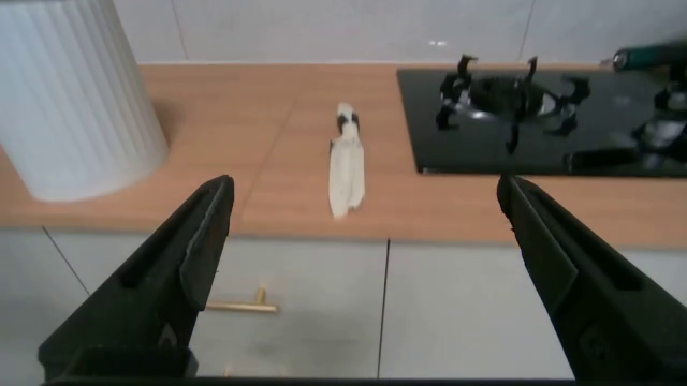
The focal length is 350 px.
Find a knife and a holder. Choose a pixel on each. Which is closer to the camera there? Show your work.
Knife: pixel (347, 173), depth ≈ 41.1 cm
Holder: pixel (75, 101), depth ≈ 34.4 cm
Comparison: 34.4 < 41.1
Closer: holder
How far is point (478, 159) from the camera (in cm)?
45.1
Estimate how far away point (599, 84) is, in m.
0.666
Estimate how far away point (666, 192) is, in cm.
39.8
